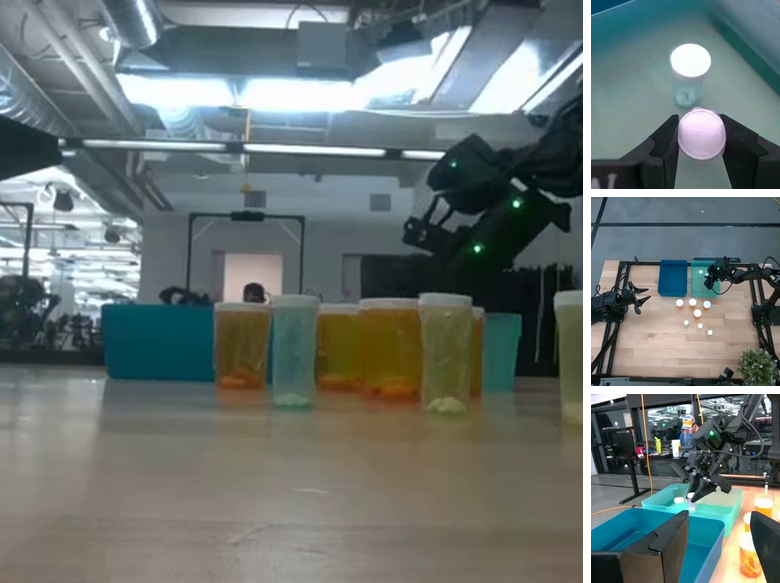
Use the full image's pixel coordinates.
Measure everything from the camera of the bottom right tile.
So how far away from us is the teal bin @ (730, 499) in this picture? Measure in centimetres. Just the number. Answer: 54.5
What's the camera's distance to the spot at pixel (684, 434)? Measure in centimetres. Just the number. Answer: 243.7
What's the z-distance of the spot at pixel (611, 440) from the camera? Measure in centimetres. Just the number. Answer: 264.5
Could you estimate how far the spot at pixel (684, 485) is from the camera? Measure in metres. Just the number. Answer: 0.611
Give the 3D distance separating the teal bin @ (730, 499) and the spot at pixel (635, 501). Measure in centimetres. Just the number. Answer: 266.0
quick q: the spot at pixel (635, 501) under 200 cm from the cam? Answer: No.
